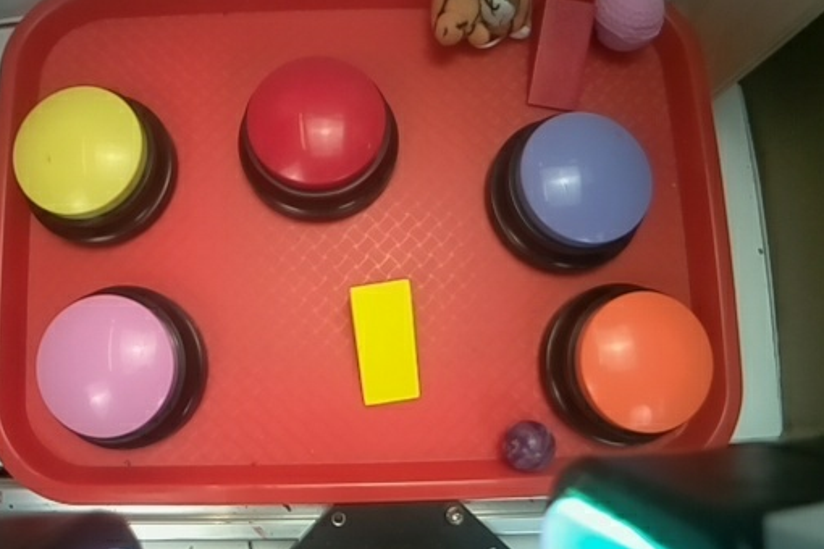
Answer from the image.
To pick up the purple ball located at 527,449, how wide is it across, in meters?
I'd estimate 0.025 meters.
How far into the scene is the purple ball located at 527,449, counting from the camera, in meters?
Roughly 0.266 meters.
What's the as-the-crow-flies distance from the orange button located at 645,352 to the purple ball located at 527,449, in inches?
It's about 2.9 inches.
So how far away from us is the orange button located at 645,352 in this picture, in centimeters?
About 25.6 centimeters.
